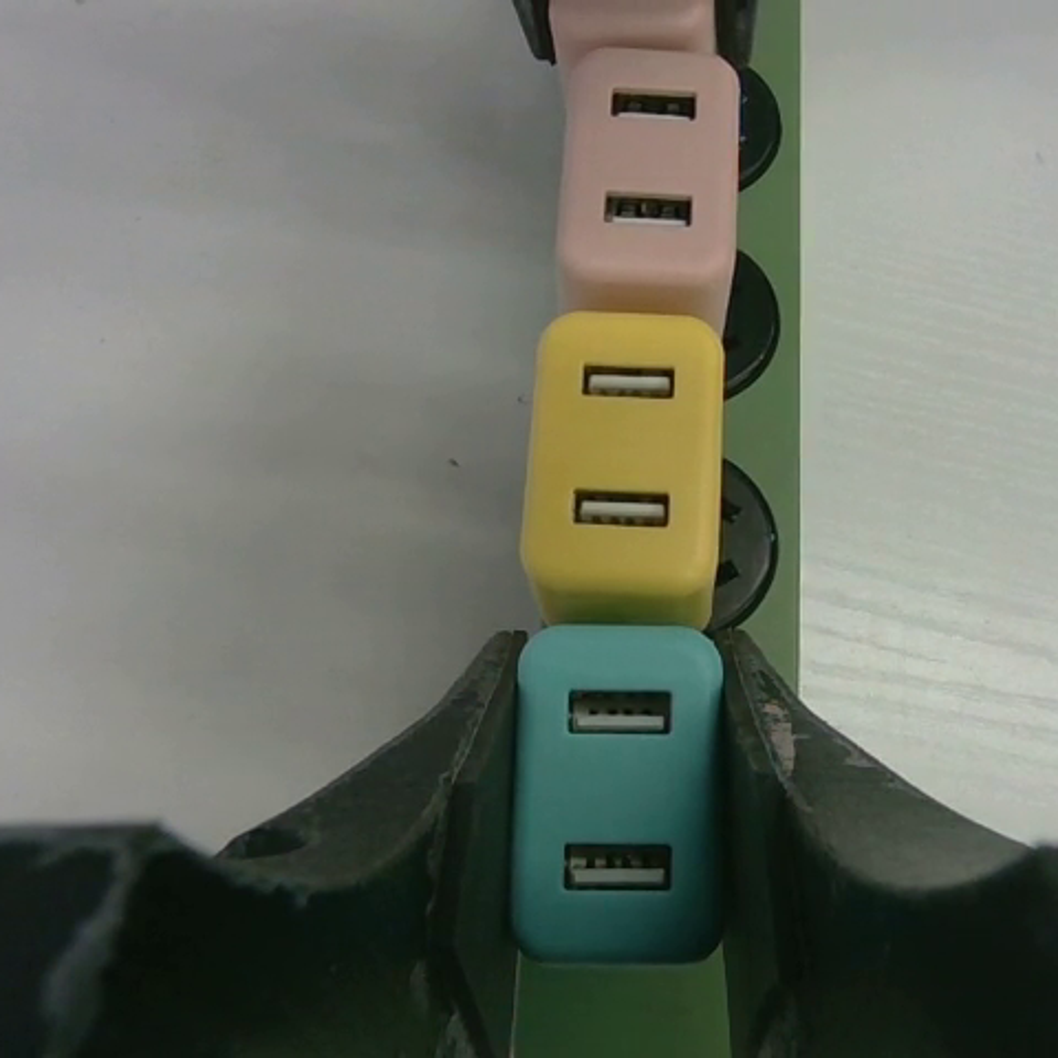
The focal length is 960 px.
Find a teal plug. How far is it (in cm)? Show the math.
Pixel: (618, 794)
Endpoints: (615, 964), (618, 627)
Apparent size = sqrt((618 - 615)**2 + (964 - 627)**2) = 337 px
Physical size ~ 3.9 cm
Depth = focal length * physical size / apparent size = 960 * 3.9 / 337 = 11.1 cm
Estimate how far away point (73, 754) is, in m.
0.187
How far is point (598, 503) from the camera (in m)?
0.125
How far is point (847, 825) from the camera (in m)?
0.077
